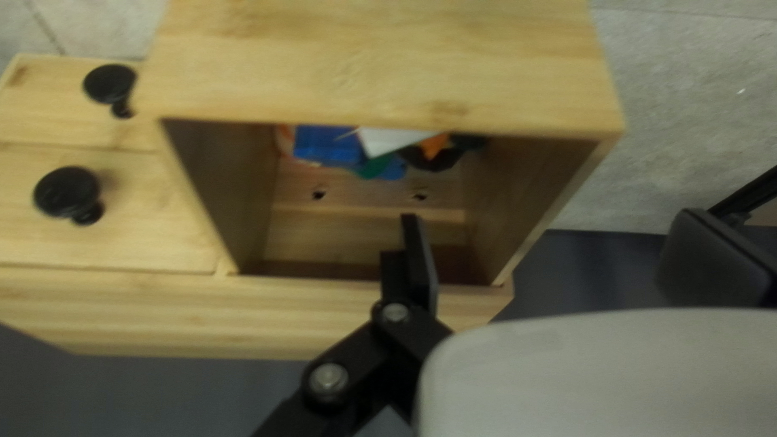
- Pick the nearer of the round black knob at pixel (x=66, y=194) and the black handle at pixel (x=109, y=81).
- The round black knob.
- How far should the jaws open to grab the round black knob at pixel (x=66, y=194)?
- Roughly 32 millimetres.
